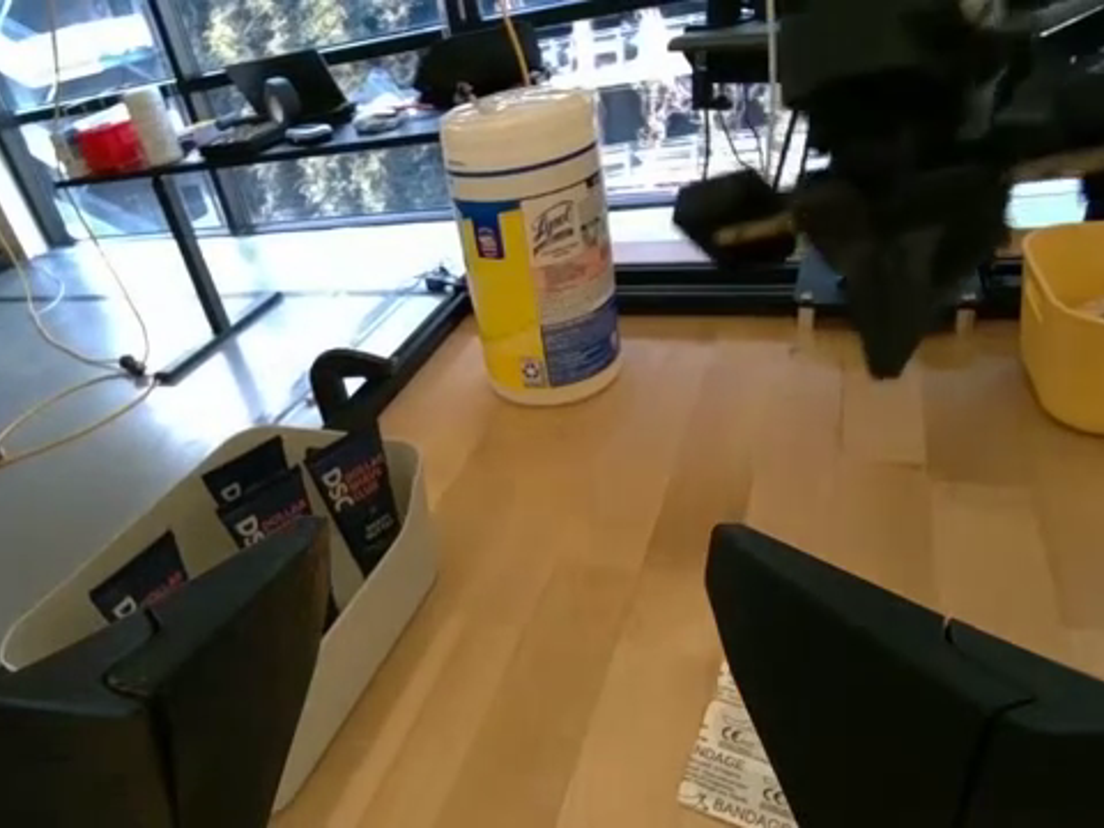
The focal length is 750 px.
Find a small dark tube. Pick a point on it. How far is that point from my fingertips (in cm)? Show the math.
Where the fingertips would meet: at (517, 551), depth ≈ 11.0 cm
Small dark tube: at (244, 472), depth ≈ 39.3 cm
Forward = object depth - fingertip depth = 39.3 - 11.0 = 28.3 cm
Right of the fingertips ≈ -11.7 cm
Down from the fingertips ≈ 0.8 cm
Total distance = sqrt(forward^2 + right^2 + down^2) = sqrt(28.3^2 + (-11.7)^2 + 0.8^2) = 30.6 cm
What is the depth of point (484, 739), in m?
0.34
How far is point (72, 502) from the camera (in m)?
2.19
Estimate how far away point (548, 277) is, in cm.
51.1
